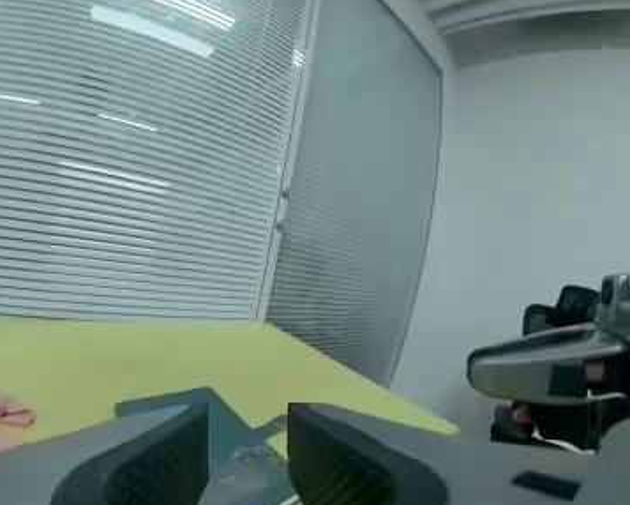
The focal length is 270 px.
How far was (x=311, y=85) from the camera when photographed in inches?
35.09

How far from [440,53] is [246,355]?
222.7 centimetres

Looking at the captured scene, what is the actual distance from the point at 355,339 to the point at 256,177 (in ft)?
2.85

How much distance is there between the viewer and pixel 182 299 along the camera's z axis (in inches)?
24.98

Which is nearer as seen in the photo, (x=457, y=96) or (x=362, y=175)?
(x=362, y=175)

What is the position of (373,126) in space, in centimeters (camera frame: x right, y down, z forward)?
(27.0, -55.4, 115.4)

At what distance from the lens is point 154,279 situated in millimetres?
577

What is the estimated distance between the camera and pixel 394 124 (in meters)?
1.27

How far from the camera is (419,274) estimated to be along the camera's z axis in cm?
162.0

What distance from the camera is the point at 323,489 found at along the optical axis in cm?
7.4

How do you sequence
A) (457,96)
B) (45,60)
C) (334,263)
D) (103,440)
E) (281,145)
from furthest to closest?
1. (457,96)
2. (334,263)
3. (281,145)
4. (45,60)
5. (103,440)

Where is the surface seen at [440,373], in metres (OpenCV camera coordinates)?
(0.741, 0.668, 1.428)

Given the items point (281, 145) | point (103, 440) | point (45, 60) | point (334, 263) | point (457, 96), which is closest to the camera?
point (103, 440)

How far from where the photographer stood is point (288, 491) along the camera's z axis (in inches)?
7.92

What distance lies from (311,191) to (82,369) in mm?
833

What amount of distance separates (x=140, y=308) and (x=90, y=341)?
0.18m

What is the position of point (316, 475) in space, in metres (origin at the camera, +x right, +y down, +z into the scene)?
(0.005, 0.081, 0.080)

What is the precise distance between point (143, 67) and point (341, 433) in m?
0.79

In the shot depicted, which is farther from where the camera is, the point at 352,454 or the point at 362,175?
the point at 362,175

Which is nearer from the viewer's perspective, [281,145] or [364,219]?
[281,145]

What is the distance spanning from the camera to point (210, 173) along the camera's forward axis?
664 mm

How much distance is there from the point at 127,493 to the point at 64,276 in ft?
2.06

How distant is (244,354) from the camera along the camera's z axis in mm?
540
